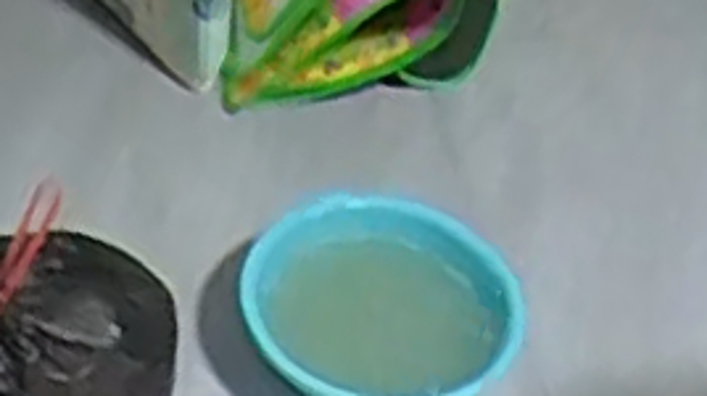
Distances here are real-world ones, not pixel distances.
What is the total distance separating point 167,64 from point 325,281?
0.651 metres

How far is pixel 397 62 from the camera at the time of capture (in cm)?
245.9

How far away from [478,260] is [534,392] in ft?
0.643

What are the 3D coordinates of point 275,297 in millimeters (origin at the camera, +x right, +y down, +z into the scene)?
(-103, 130, 1957)

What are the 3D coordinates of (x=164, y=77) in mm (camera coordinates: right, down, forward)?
(-311, -199, 2443)

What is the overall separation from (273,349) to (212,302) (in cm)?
10.2

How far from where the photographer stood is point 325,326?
194.9 cm

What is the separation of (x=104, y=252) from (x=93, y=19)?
2.572ft

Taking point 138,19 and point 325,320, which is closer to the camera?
point 325,320

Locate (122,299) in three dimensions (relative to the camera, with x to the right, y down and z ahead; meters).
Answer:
(-0.283, 0.125, 1.806)

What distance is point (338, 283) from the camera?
1984mm

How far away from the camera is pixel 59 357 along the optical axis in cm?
166.0

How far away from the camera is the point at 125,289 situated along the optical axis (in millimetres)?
1839

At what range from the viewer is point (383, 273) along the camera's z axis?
200.8 cm

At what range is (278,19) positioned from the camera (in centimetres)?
238.9

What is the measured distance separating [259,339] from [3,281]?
1.250ft

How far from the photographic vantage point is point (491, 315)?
202.6 centimetres

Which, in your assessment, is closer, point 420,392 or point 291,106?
point 420,392

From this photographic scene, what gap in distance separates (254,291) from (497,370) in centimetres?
33.9

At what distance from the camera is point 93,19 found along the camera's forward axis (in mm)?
2517
